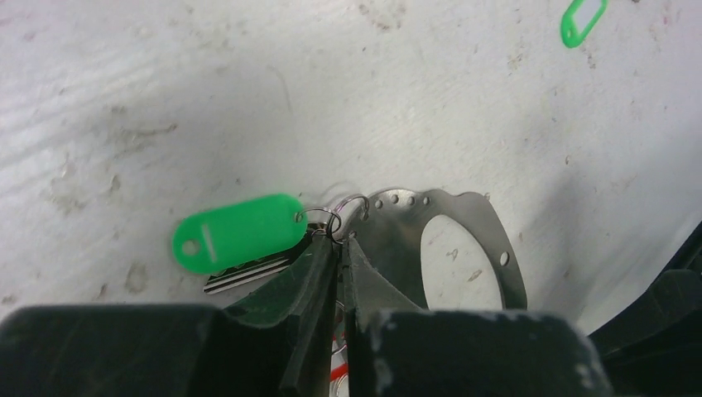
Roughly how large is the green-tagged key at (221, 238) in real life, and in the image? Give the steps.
True size ≈ 4.5 cm
Opposite edges: (172, 253), (296, 216)
Size in the image = √((296 − 172)² + (253 − 216)²) = 129 px
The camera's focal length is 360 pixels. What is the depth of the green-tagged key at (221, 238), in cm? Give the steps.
Distance = focal length × true size / size in the image = 360 × 4.5 / 129 = 12.6 cm
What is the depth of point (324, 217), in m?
0.151
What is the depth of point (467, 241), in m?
0.196
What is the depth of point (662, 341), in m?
0.179
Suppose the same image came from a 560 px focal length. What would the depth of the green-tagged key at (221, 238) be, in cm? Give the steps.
Distance = focal length × true size / size in the image = 560 × 4.5 / 129 = 19.5 cm
